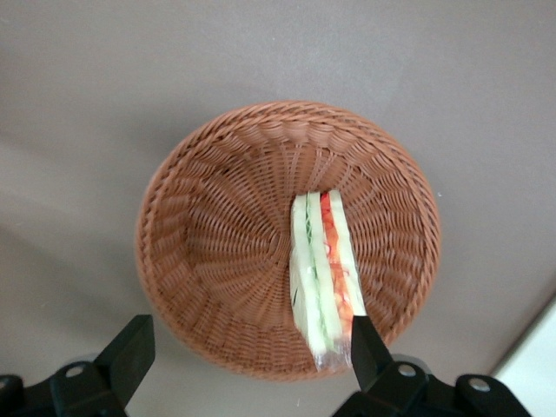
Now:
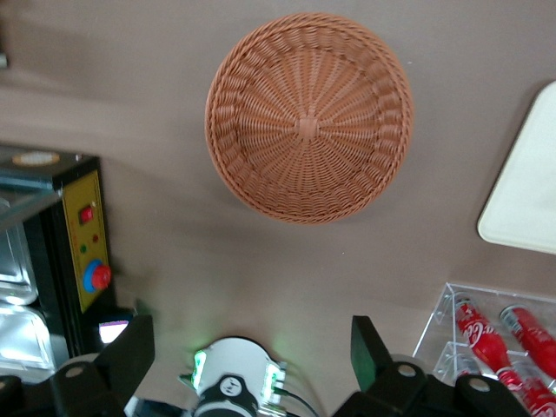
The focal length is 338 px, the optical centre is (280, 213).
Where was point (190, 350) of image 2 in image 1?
out of view
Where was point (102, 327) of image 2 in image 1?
out of view
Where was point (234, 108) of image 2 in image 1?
[189, 198]
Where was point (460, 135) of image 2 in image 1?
[478, 295]
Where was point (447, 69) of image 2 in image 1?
[483, 214]
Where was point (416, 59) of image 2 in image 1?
[448, 193]
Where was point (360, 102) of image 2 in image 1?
[366, 231]
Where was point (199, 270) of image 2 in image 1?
hidden
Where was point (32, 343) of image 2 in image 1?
out of view
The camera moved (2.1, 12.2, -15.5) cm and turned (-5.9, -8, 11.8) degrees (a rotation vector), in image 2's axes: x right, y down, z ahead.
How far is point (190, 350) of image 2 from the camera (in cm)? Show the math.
Same point in image 1: out of view, so can't triangulate
Estimated depth ≈ 75.0 cm
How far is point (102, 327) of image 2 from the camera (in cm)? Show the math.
Same point in image 1: out of view, so can't triangulate
Estimated depth ≈ 62.6 cm
